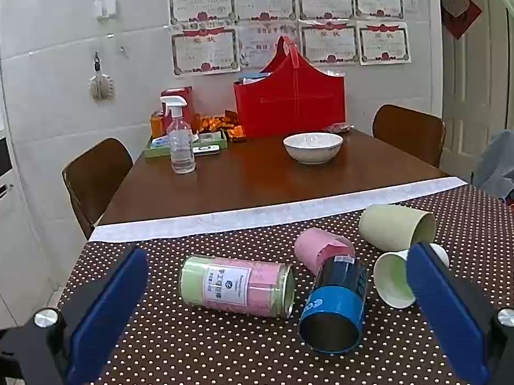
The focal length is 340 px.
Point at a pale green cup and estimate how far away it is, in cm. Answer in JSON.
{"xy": [398, 226], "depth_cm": 45.7}
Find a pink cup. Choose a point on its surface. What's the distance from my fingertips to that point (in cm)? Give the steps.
Where the fingertips would meet: pixel (274, 242), depth ≈ 13.1 cm
Pink cup: pixel (321, 248), depth ≈ 43.4 cm
Ahead = object depth - fingertip depth = 43.4 - 13.1 = 30.3 cm
Right of the fingertips ≈ 6.2 cm
Down from the fingertips ≈ 9.0 cm
Total distance = √(ahead² + right² + down²) = √(30.3² + 6.2² + 9.0²) = 32.2 cm
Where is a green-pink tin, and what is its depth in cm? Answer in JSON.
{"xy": [237, 286], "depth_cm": 36.7}
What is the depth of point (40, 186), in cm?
130.0
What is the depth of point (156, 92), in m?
1.33
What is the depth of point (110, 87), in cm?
127.9
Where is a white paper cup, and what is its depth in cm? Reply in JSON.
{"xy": [393, 278], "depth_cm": 40.1}
